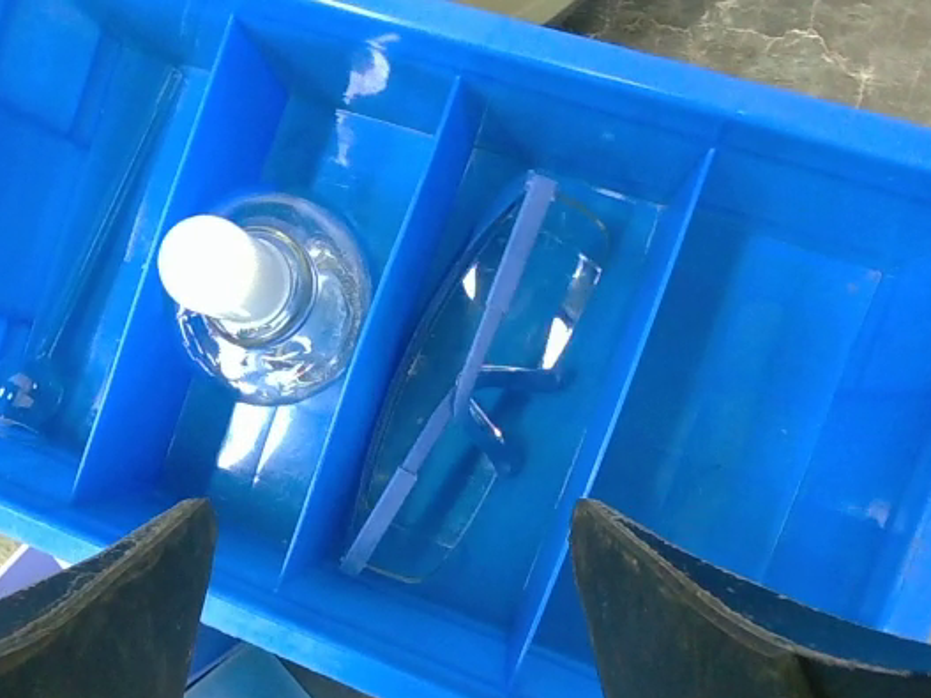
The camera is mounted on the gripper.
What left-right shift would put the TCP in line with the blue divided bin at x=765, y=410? 5.5in right
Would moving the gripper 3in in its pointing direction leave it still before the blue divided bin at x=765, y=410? Yep
